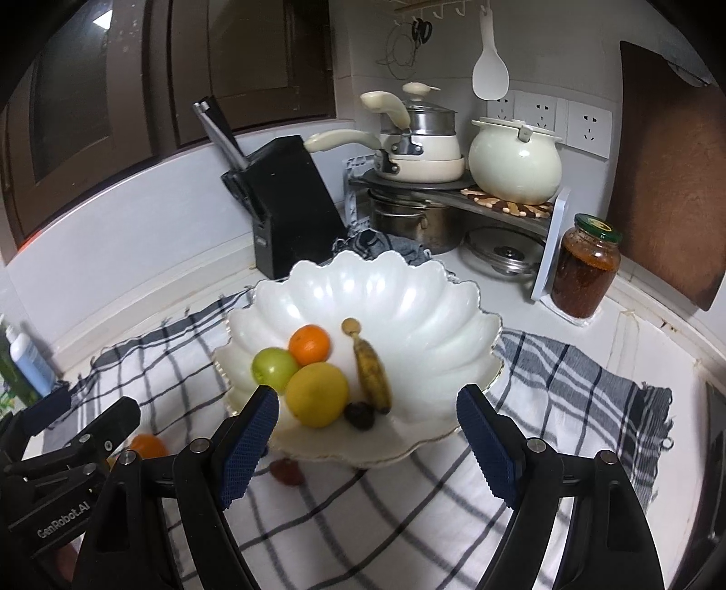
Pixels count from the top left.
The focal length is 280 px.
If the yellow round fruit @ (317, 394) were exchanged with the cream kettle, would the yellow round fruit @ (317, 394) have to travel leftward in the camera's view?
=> no
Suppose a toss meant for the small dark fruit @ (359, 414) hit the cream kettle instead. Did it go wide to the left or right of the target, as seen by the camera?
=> right
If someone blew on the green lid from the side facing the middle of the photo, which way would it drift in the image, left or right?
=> right
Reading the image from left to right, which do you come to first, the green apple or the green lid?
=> the green apple
